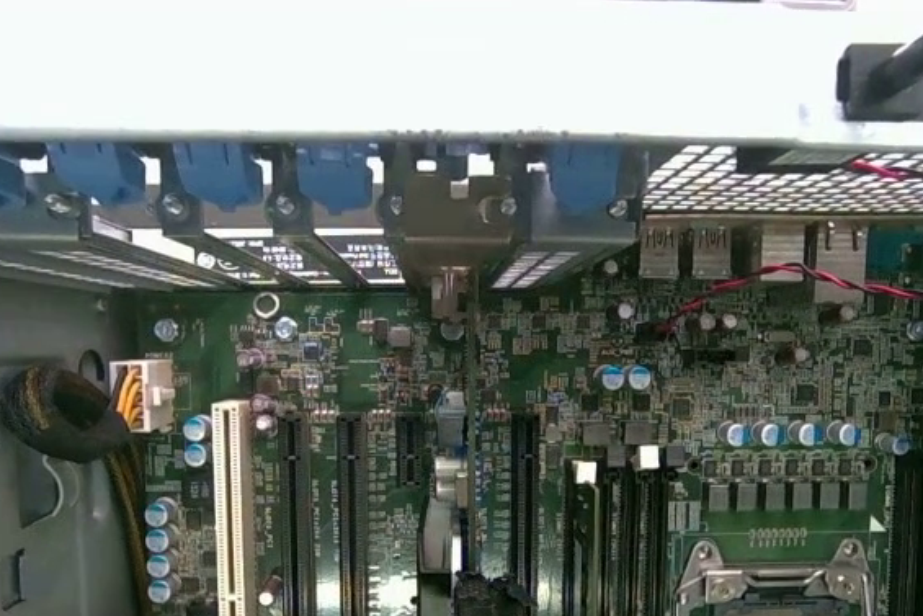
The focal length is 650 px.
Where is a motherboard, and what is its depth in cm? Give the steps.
Pixel: (667, 481)
Opposite edges: (147, 468), (895, 498)
Size in the image = √((895 - 147)² + (498 - 468)²) = 749 px
Physical size ≈ 27.5 cm
Depth = focal length × physical size / size in the image = 650 × 27.5 / 749 = 23.9 cm
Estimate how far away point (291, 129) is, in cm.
7.6
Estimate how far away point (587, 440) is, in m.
0.231
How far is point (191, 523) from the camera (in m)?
0.229
